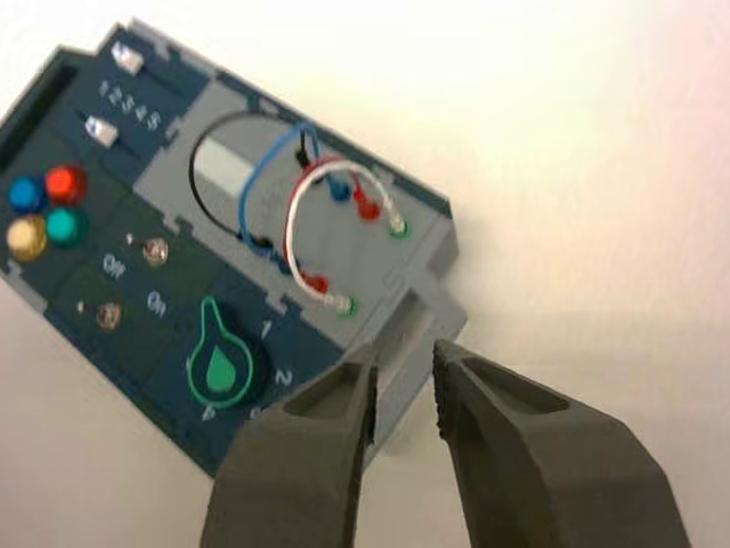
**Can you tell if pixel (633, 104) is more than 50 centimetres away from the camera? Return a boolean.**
false

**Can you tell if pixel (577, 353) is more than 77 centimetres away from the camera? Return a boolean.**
false

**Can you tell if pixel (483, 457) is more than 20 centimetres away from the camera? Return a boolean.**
false

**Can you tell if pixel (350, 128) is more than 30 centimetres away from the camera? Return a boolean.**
true

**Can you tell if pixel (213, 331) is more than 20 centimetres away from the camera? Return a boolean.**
true

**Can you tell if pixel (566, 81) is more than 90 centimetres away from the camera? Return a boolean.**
false

